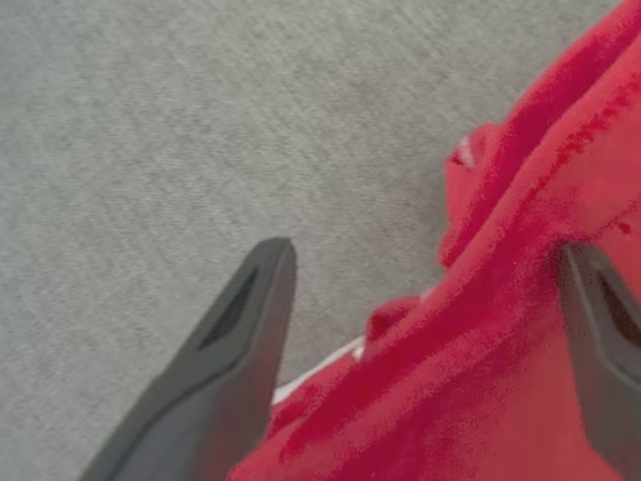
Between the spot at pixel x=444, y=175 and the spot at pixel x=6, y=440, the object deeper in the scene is the spot at pixel x=6, y=440.
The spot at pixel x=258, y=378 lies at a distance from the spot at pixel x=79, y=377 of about eleven centimetres.
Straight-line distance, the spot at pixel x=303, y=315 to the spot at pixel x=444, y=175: five centimetres.
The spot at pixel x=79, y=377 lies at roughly nineteen centimetres from the camera.
